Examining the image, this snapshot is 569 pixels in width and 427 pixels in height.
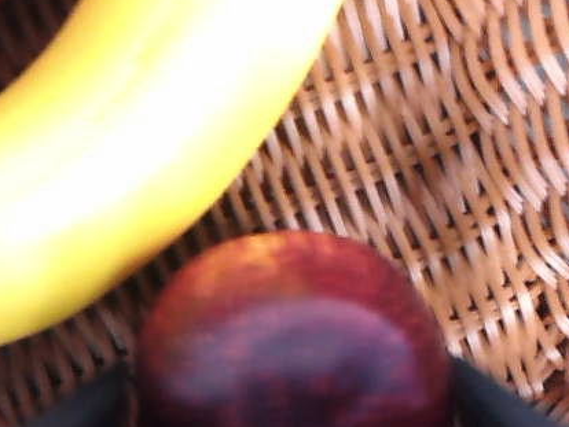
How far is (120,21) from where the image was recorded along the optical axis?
0.104m

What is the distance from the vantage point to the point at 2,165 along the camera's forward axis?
0.319ft

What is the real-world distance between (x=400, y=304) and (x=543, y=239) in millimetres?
66

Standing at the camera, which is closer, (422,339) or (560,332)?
(422,339)

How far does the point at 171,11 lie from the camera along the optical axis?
100mm

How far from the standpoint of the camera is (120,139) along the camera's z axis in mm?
100

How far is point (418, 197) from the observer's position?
0.153 metres

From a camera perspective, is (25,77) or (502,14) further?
(502,14)

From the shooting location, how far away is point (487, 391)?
0.336ft

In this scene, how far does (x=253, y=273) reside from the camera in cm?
9.7

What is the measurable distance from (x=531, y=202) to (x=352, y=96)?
49mm

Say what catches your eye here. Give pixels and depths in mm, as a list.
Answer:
- yellow banana (117,142): 100 mm
- plum (294,390): 90 mm

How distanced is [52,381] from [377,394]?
0.086 meters

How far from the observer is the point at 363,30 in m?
0.149

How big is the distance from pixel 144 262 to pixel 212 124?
0.100 feet

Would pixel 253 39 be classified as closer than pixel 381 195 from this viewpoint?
Yes

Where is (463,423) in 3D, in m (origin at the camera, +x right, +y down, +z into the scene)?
(0.031, 0.036, 0.107)

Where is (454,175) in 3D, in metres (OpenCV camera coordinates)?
(0.042, -0.009, 0.153)
